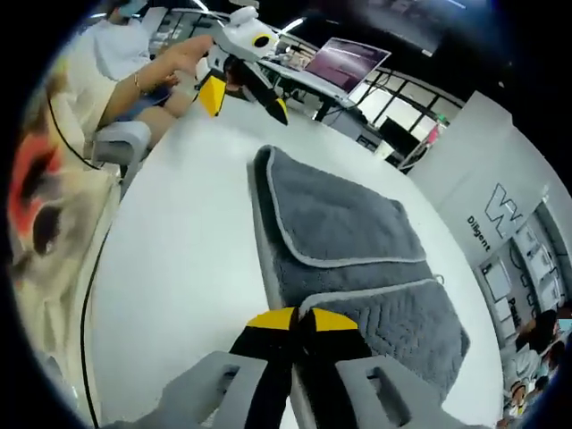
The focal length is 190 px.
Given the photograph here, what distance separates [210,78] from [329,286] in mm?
231

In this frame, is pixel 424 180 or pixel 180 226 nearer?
pixel 180 226

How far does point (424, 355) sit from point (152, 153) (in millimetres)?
395

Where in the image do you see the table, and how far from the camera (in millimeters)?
(179, 260), 110 millimeters

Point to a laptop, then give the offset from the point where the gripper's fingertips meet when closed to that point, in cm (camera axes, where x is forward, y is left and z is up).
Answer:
[335,67], offset (37.3, -12.9, 61.4)

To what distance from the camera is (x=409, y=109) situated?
2971 millimetres

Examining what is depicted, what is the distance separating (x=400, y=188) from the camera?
0.62m

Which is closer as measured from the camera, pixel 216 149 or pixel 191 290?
pixel 191 290

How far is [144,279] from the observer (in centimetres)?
8.7

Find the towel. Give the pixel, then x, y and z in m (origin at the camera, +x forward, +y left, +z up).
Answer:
(339,214), at (0.226, -0.052, 0.009)

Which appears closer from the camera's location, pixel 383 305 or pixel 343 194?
pixel 383 305

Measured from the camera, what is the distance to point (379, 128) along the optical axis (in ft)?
10.82

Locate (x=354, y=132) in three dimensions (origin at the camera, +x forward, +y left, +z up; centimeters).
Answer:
(200.7, -69.1, 107.3)

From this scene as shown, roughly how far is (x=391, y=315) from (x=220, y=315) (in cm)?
16.6

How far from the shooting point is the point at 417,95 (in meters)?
2.75

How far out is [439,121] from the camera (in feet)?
7.99

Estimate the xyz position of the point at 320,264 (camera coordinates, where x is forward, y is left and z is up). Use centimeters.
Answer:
(16.0, -2.1, -3.6)

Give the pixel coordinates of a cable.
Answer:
(88, 295)

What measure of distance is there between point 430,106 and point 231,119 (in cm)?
417.6

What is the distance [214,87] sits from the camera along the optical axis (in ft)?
0.46

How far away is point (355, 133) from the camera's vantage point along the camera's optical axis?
200.1cm
